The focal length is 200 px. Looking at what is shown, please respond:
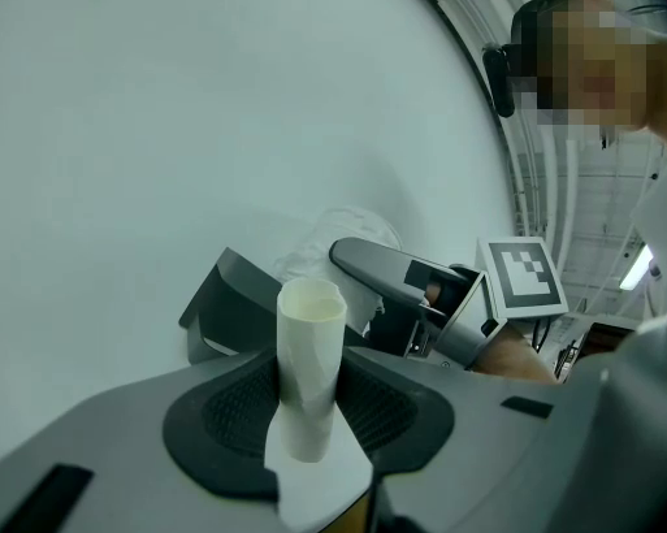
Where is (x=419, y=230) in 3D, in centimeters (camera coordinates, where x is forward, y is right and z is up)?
(39.2, 17.7, 7.2)

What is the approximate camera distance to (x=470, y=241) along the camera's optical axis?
23.73 inches

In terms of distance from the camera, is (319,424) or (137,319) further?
(137,319)

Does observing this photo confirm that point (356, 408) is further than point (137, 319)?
No

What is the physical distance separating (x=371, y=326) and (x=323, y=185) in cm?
17.9

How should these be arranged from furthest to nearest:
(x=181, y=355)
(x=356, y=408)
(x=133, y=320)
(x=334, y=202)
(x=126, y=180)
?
1. (x=334, y=202)
2. (x=181, y=355)
3. (x=133, y=320)
4. (x=126, y=180)
5. (x=356, y=408)

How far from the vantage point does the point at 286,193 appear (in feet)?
0.700

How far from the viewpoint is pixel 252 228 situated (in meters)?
0.196

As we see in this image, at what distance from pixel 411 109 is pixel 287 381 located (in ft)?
1.663

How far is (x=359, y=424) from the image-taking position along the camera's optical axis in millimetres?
78

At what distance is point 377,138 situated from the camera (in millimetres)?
292

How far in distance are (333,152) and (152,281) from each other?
0.265 metres

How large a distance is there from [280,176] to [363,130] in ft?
0.552

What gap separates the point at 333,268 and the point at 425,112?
19.09 inches

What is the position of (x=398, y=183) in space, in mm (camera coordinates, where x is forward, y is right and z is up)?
(335, 120, 147)

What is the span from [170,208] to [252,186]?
8.7 centimetres

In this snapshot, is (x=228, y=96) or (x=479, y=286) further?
(x=228, y=96)

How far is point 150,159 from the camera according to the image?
12.1cm

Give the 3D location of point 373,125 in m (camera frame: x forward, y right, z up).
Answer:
(0.283, 0.073, 0.232)

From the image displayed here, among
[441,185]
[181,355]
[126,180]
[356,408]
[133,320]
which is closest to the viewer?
[356,408]

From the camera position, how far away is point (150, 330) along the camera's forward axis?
0.143 meters

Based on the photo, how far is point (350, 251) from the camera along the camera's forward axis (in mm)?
154

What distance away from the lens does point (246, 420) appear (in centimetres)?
6.1
